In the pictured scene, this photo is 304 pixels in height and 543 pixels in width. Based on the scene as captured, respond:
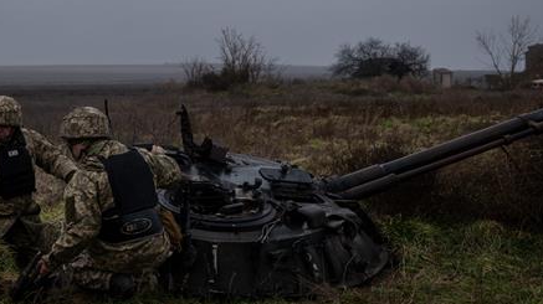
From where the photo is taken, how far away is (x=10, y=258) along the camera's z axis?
678cm

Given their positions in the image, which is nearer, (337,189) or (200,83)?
(337,189)

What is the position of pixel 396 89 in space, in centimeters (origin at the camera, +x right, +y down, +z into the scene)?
(615, -308, 3524)

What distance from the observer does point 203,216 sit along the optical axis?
590 centimetres

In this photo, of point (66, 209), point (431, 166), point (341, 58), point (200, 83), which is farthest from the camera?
point (341, 58)

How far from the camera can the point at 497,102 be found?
72.0 feet

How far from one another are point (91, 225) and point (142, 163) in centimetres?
61

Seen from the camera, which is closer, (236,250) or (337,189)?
(236,250)

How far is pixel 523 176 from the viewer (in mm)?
8319

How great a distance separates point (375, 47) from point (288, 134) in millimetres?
44721

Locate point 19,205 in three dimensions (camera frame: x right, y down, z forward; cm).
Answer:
(-249, 53, 672)

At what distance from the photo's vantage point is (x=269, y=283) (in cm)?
574

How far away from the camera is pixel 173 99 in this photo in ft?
92.1

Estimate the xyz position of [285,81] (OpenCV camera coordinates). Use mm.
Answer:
(749, -4012, 39729)

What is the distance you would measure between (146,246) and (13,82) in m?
75.0

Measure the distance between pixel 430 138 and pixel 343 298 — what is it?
9.13m

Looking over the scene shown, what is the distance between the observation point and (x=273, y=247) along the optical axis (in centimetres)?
575

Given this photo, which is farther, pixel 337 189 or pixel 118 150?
pixel 337 189

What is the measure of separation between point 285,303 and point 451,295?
4.83 ft

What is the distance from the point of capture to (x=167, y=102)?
26.9 metres

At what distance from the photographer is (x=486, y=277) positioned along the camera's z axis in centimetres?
659

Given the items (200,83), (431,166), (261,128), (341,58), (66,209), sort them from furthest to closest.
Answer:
(341,58) > (200,83) > (261,128) > (431,166) > (66,209)

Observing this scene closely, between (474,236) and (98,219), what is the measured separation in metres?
4.25
